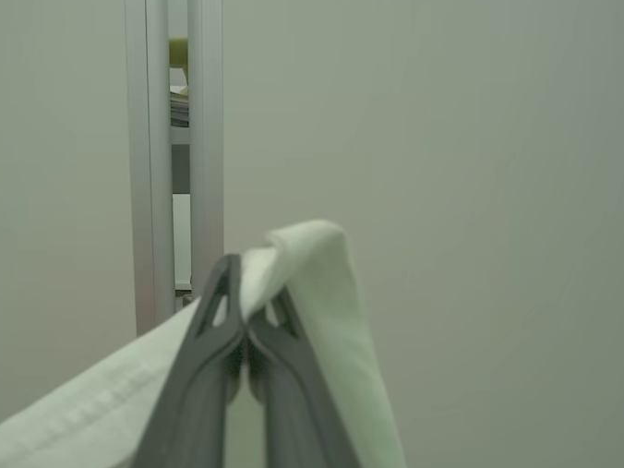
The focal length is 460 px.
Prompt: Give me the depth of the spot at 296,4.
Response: 41.2 centimeters.

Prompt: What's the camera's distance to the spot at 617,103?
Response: 44.3 centimeters.

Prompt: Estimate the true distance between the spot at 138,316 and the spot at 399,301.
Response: 25.1 centimeters.

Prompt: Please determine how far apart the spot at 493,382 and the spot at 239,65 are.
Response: 38.5 centimeters.

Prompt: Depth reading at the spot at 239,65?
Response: 41.3 centimeters.

